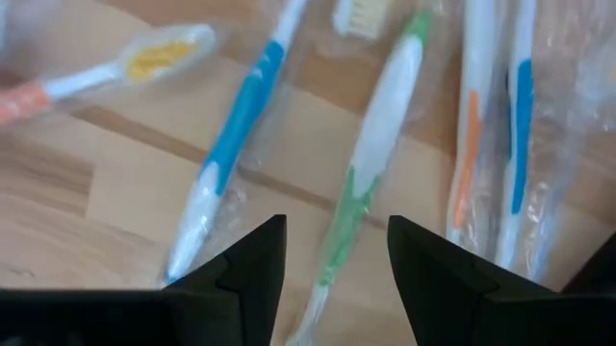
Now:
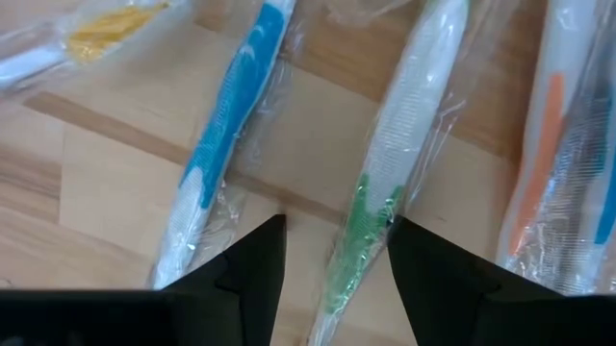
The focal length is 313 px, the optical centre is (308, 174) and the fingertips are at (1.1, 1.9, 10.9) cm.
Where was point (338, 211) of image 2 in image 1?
[326, 198]
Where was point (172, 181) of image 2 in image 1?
[189, 176]
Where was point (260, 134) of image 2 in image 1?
[264, 137]
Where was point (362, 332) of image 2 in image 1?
[349, 303]
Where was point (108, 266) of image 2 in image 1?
[127, 254]
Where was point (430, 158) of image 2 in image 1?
[396, 153]
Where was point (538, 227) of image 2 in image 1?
[472, 204]
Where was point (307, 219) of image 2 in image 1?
[302, 205]
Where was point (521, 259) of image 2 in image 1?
[463, 230]
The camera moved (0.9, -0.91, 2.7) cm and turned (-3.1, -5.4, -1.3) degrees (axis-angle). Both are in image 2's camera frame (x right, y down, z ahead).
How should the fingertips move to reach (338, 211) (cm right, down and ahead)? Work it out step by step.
In image 1: (326, 198)
Lens distortion: small
Without the rotation = (326, 198) rotated by (3.1, 5.4, 1.3) degrees = (355, 182)
Shift in y = 182 − 211 = -29 px
Pixels from centre = 182 − 174 = 8 px
Depth = (focal length × move down − pixels from centre × move ahead) / shift = (313 × (-0.91) − 8 × 2.7) / (-29) = (-284.83 − 21.6) / (-29) = -306.43 / (-29) = 10.6 cm
Right of the camera = (x − centre x) × depth / focal length = (338 − 308) × 10.6 / 313 = 1.0 cm
Down from the camera = (y − centre y) × depth / focal length = (211 − 174) × 10.6 / 313 = 1.3 cm
Offset = (right, down, depth) − fingertips = (1.0, 1.3, 10.6) − (1.1, 1.9, 10.9) = (-0.1, -0.6, -0.3) cm
Between the fingers? yes
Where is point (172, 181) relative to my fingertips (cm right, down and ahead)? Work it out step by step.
In image 1: (189, 176)
Lens distortion: small
Without the rotation = (189, 176) rotated by (3.1, 5.4, 1.3) degrees = (222, 157)
Shift in x = 222 − 172 = 50 px
Pixels from centre = 222 − 308 = -86 px
Depth = (focal length × move right − pixels from centre × move ahead) / shift = (313 × 0.9 − (-86) × 2.7) / 50 = (281.7 − (-232.2)) / 50 = 513.9 / 50 = 10.3 cm
Right of the camera = (x − centre x) × depth / focal length = (172 − 308) × 10.3 / 313 = -4.5 cm
Down from the camera = (y − centre y) × depth / focal length = (181 − 174) × 10.3 / 313 = 0.2 cm
Offset = (right, down, depth) − fingertips = (-4.5, 0.2, 10.3) − (1.1, 1.9, 10.9) = (-5.6, -1.7, -0.6) cm
Between the fingers? no
